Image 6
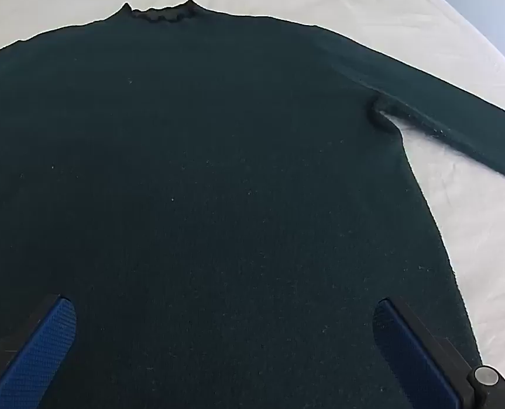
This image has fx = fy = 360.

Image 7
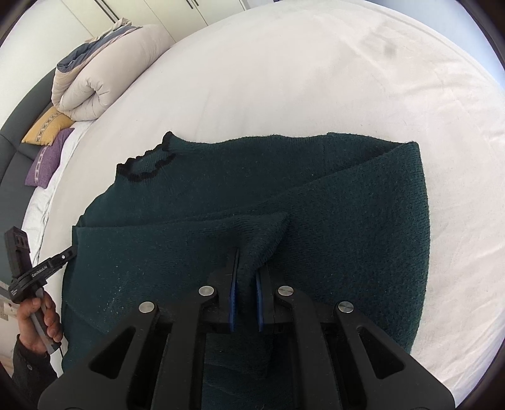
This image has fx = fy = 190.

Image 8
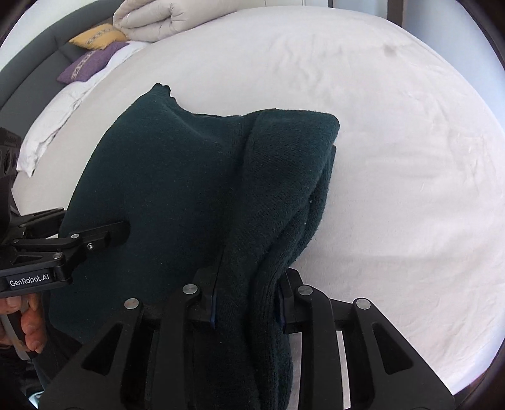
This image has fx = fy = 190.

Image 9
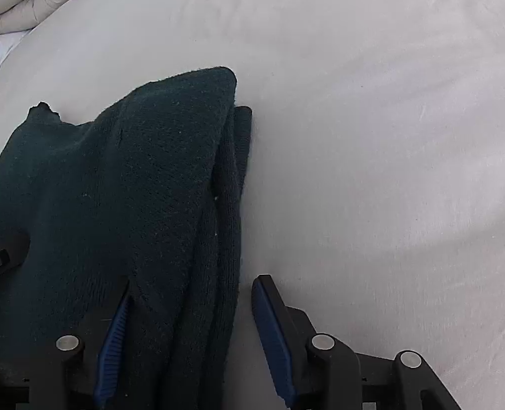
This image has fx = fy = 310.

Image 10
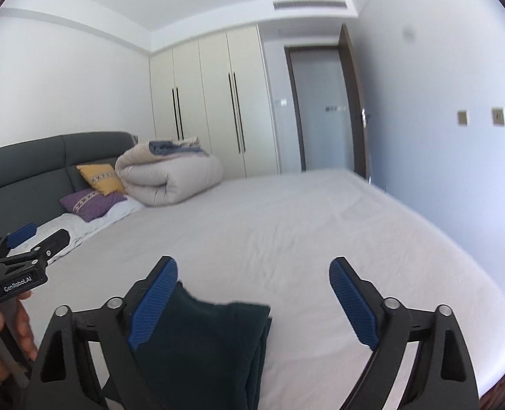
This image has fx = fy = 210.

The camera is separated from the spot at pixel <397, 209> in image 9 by 13.1 centimeters.
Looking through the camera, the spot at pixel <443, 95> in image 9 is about 15.0 centimeters away.
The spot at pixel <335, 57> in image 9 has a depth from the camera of 19.4 centimeters.
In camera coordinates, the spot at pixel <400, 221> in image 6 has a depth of 36.6 centimeters.
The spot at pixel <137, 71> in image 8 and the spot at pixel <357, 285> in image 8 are 76.8 centimeters apart.
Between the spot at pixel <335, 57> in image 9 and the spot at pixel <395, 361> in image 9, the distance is 18.9 centimeters.
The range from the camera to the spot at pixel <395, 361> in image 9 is 7.3 centimeters.
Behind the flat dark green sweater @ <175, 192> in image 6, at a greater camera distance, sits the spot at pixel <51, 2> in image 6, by 28.7 centimeters.
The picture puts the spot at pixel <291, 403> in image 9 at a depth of 6.5 centimeters.
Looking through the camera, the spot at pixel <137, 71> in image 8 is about 46.8 centimeters away.
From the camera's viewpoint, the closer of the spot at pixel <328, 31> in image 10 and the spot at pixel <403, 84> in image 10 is the spot at pixel <403, 84> in image 10.
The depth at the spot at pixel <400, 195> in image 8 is 14.3 centimeters.
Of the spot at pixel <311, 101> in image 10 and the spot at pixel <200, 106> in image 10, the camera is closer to the spot at pixel <200, 106> in image 10.
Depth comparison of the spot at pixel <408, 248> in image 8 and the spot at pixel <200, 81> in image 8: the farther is the spot at pixel <200, 81> in image 8.
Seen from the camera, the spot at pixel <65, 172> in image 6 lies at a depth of 35.1 centimeters.
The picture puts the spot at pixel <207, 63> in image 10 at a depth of 231.7 centimeters.
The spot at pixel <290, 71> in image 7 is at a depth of 27.4 centimeters.
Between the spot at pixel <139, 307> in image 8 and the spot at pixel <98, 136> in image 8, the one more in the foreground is the spot at pixel <139, 307> in image 8.
